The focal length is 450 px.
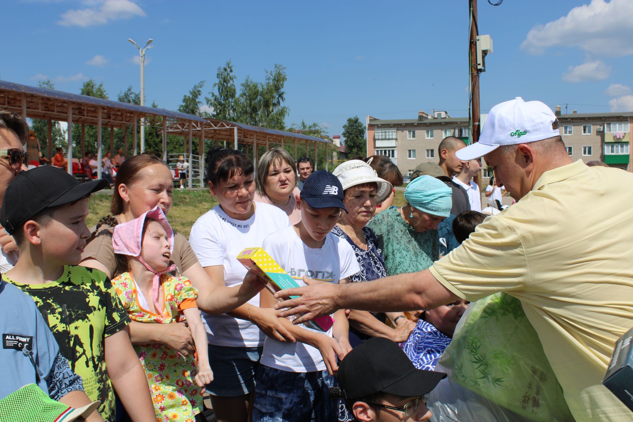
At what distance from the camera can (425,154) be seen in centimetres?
7500

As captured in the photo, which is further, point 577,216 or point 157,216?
point 157,216

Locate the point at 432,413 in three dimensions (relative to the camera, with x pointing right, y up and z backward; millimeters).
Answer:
(583, -1021, -2275)

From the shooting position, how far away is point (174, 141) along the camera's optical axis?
4491 centimetres

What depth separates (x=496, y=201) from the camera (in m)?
9.88

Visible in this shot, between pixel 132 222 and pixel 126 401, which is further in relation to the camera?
pixel 132 222

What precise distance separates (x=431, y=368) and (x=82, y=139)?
2413 centimetres

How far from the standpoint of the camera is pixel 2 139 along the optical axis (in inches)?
101

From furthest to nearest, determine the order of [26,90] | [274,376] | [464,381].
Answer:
[26,90] > [274,376] > [464,381]

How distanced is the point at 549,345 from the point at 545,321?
0.33 ft

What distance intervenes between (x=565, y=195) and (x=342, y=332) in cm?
145

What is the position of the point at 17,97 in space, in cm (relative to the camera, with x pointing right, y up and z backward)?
(-1038, 395, -1568)

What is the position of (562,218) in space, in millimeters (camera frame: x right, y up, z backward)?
(968, -29, -1771)

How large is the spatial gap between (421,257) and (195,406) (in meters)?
2.01

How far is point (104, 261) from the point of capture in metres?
2.42

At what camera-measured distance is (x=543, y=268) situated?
5.89 ft

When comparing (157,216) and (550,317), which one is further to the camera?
(157,216)

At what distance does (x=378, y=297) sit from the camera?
2221 millimetres

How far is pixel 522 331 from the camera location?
6.70 feet

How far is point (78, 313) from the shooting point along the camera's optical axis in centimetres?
183

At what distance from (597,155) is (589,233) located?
77.9m

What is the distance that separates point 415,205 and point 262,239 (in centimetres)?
126

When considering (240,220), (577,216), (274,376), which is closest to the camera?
(577,216)
